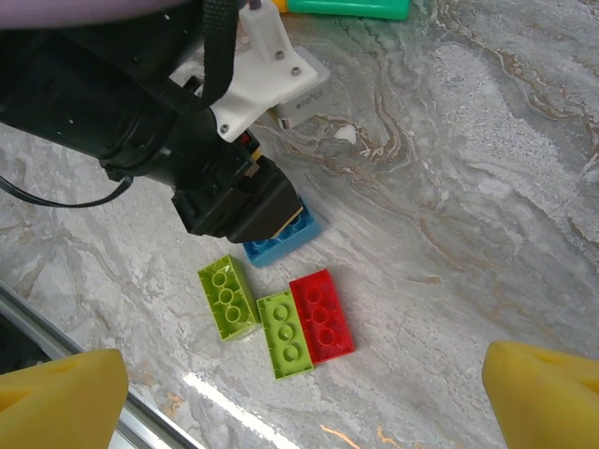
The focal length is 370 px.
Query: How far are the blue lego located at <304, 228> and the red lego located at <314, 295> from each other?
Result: 0.053 m
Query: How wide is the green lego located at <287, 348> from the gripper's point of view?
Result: 0.030 m
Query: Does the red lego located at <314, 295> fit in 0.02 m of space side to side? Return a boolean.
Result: false
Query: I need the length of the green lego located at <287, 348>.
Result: 0.062 m
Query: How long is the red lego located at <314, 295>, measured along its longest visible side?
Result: 0.063 m
